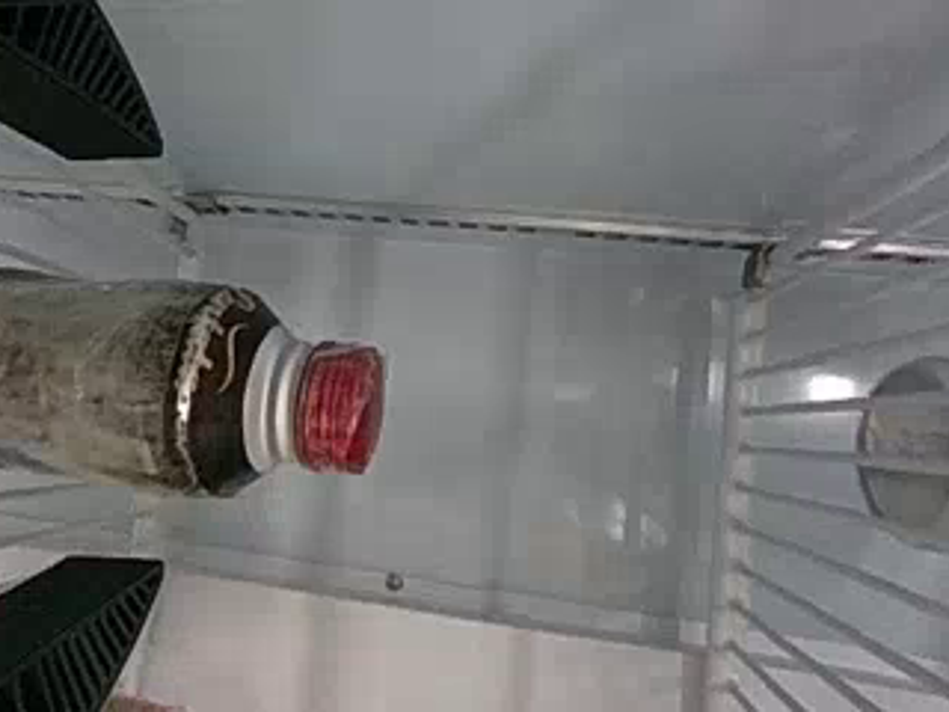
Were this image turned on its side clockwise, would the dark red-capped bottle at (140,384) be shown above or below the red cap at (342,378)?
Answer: Above.
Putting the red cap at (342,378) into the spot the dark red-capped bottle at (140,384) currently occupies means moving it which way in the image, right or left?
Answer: Left.
